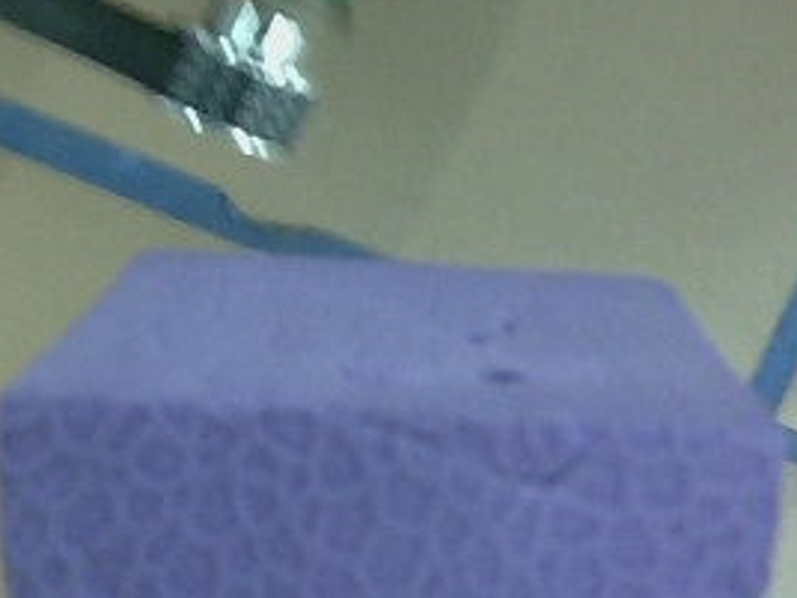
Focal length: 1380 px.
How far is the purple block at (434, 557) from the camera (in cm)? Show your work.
Physical size ≈ 5.8 cm
Edges: (4, 557), (771, 557)
Size in pixels = 771 − 4 = 767 px
Depth = focal length × physical size ÷ size in pixels = 1380 × 5.8 ÷ 767 = 10.4 cm
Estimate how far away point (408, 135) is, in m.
0.301
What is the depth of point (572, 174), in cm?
30.8
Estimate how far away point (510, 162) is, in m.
0.305
